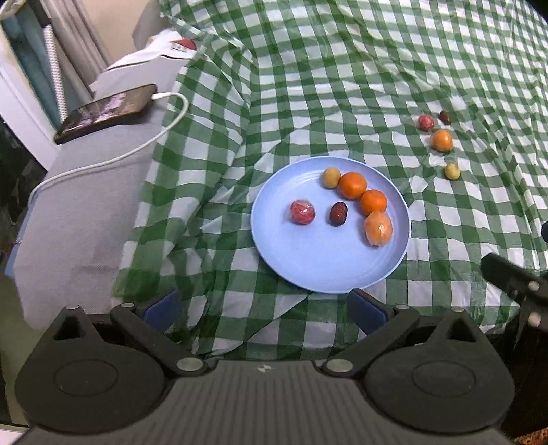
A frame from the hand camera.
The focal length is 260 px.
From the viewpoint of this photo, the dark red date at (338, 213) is 30.6 cm away.
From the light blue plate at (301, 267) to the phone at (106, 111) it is 32.1 cm.
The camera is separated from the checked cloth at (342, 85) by 47.2 cm.
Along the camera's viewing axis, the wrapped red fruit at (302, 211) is 30.5 cm out.
